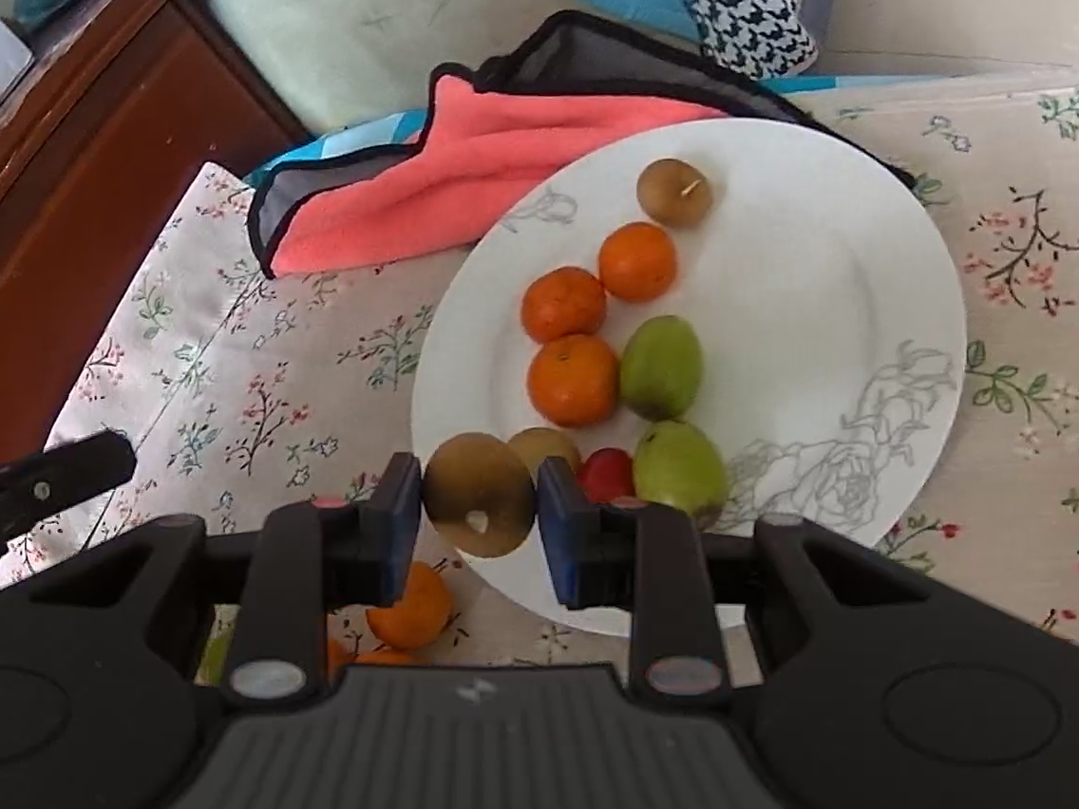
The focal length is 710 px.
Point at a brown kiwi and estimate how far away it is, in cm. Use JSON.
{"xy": [481, 496], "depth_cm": 13.5}
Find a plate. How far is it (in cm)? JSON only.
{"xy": [846, 256], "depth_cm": 22.3}
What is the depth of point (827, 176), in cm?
23.8
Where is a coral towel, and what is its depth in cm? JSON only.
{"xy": [466, 171], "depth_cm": 33.3}
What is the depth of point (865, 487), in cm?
17.4
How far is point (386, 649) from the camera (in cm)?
21.5
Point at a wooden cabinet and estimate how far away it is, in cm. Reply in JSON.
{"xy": [39, 247], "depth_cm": 37.7}
